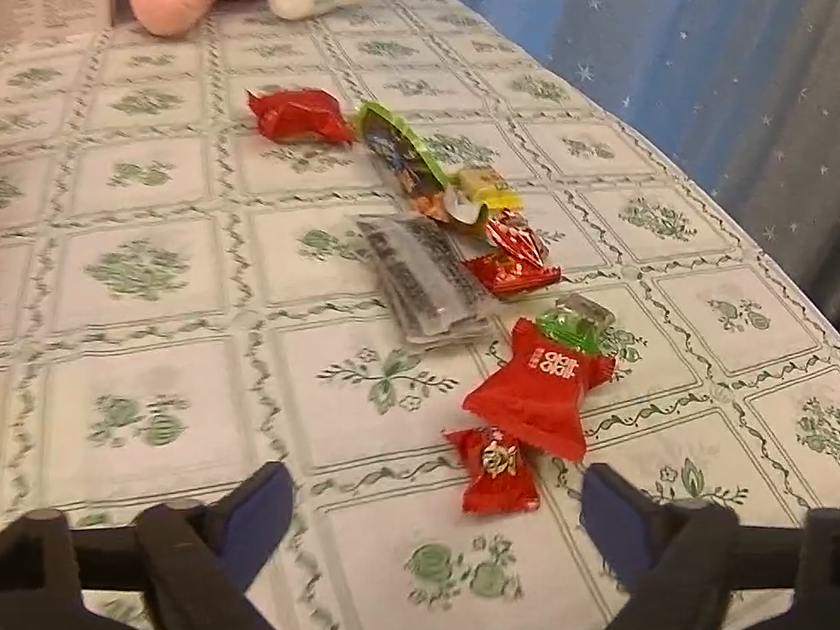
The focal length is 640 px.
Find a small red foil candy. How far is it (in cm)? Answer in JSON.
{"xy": [502, 486], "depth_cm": 21.5}
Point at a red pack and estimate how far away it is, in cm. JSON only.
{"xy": [535, 393], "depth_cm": 23.3}
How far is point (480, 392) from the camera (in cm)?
23.3
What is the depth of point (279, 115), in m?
0.355
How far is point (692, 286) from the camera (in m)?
0.337
